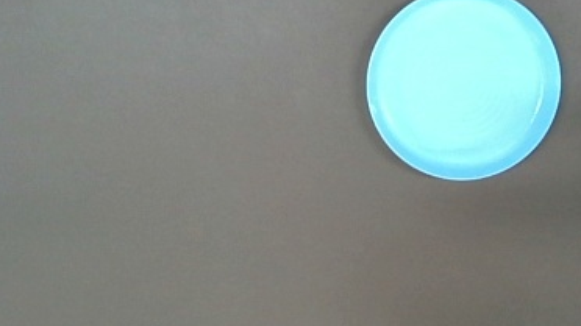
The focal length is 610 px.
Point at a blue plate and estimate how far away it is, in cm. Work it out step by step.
Pixel: (463, 67)
Opposite edges: (367, 84), (559, 84)
Span in pixels = 559 - 367 = 192 px
Physical span ≈ 18.5 cm
Distance = focal length × physical span / span in pixels = 610 × 18.5 / 192 = 58.8 cm
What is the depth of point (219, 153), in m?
0.616
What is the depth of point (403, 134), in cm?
60.1
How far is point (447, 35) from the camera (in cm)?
58.7
